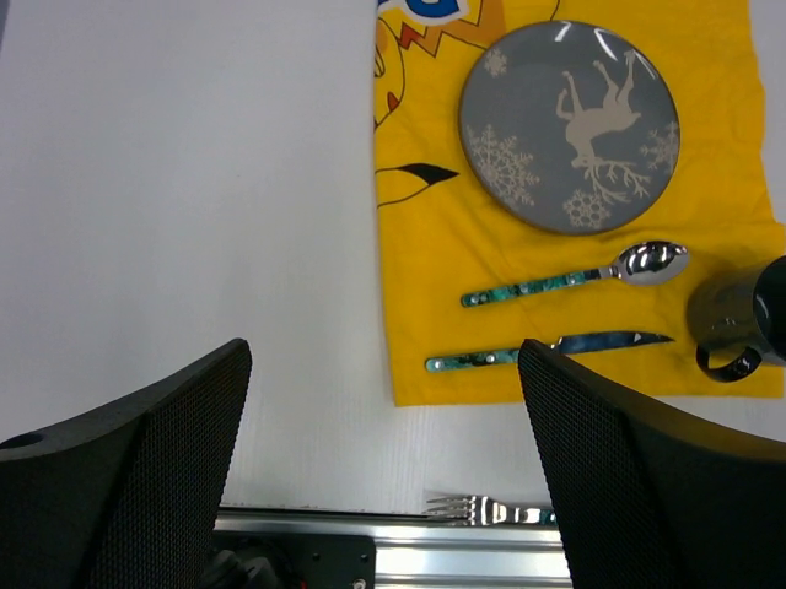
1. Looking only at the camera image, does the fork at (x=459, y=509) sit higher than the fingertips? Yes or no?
No.
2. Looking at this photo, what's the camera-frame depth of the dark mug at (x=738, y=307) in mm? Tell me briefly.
Around 382 mm.
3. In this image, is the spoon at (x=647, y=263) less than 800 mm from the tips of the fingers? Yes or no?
yes
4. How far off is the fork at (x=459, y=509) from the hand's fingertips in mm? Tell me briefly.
My estimate: 315 mm.
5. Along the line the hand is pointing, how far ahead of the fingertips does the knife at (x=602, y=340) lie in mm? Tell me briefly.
That'd be 165 mm.
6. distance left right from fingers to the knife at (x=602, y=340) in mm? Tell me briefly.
Just about 193 mm right.
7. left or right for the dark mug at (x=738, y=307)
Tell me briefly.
Hmm, right.
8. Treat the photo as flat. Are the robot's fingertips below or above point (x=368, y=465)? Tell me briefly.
In the photo, the robot's fingertips are above point (x=368, y=465).
